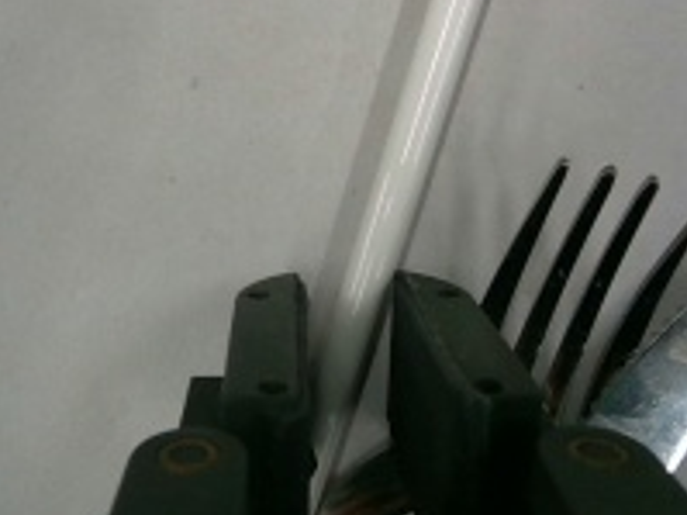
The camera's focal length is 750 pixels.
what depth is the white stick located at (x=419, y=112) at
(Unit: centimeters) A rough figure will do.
11 centimeters, roughly.
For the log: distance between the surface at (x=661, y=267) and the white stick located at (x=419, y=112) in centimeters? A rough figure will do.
The distance is about 4 centimeters.
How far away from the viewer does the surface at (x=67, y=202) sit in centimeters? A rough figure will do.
Its depth is about 11 centimeters.
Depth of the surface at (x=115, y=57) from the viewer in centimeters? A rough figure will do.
Looks like 11 centimeters.
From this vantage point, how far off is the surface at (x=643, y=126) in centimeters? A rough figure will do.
About 11 centimeters.
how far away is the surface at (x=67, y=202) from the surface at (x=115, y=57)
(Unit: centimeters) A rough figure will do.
Estimated: 2 centimeters.
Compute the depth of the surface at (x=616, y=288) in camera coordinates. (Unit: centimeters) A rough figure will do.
It's roughly 11 centimeters from the lens.
